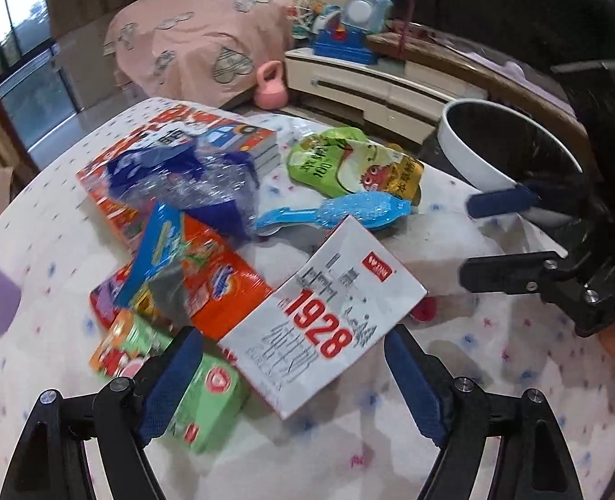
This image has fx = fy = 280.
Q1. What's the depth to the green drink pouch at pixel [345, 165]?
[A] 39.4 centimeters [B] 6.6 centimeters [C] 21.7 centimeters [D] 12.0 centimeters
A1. C

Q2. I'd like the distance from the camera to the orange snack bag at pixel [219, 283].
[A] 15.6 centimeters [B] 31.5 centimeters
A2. A

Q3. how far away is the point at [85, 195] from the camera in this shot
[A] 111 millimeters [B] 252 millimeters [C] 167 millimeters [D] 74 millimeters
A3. B

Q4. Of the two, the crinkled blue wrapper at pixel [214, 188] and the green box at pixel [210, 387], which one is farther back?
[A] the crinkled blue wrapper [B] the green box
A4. A

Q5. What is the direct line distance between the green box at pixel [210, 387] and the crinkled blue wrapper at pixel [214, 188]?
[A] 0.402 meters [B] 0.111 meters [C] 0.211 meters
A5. B

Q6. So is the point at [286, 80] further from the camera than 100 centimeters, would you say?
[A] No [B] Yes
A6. B

